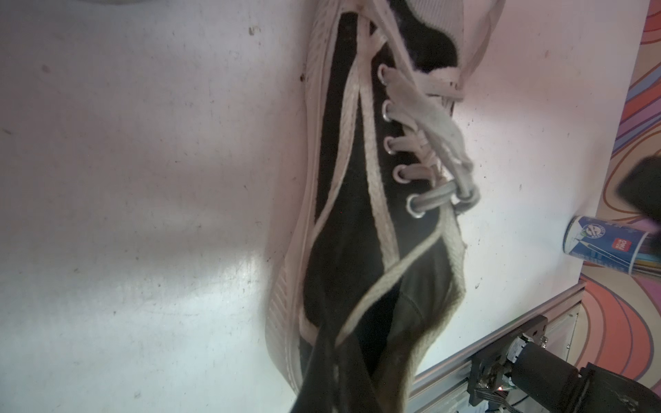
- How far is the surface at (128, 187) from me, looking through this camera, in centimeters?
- Around 10.1 cm
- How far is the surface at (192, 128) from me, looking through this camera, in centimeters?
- Around 10.7 cm
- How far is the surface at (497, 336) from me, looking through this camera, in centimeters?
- Around 31.3 cm
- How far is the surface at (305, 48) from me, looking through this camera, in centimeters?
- Around 12.4 cm
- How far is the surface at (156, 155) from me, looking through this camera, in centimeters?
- Around 10.3 cm
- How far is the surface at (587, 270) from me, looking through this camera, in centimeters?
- Around 47.1 cm
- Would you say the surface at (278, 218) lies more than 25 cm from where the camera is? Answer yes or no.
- No
